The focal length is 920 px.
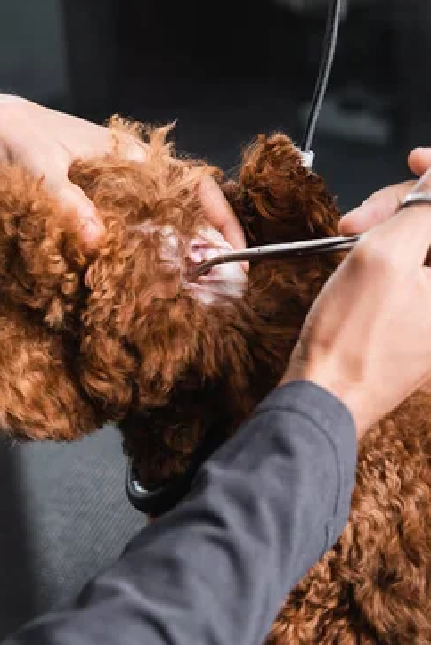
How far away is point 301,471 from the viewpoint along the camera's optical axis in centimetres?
44

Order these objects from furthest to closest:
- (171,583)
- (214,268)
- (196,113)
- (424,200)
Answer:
(196,113) > (214,268) > (424,200) > (171,583)

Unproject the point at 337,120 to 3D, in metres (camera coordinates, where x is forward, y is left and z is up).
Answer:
(2.38, -0.31, 0.52)

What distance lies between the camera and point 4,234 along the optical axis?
627 mm

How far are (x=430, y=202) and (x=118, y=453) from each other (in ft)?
2.77

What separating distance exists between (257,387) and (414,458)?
13cm

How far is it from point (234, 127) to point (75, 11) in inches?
22.0

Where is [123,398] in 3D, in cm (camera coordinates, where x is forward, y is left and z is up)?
(64, 6, -5)

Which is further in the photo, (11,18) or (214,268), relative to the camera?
(11,18)

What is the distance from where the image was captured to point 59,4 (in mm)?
2581

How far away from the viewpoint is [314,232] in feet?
2.11

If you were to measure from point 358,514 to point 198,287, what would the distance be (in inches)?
8.0

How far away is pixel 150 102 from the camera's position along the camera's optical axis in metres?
2.78

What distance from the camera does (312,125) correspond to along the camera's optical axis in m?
0.74

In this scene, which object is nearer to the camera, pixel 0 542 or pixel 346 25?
pixel 0 542

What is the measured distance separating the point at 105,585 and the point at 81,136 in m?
0.43

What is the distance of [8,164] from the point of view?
0.68m

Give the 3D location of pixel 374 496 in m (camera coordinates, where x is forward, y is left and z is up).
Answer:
(0.67, -0.12, -0.13)

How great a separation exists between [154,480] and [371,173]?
64.4 inches

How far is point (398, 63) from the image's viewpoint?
7.47 feet

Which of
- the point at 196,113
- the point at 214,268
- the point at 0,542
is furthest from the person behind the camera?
the point at 196,113

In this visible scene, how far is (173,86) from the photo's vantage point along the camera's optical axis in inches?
113

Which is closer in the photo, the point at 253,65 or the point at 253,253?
the point at 253,253
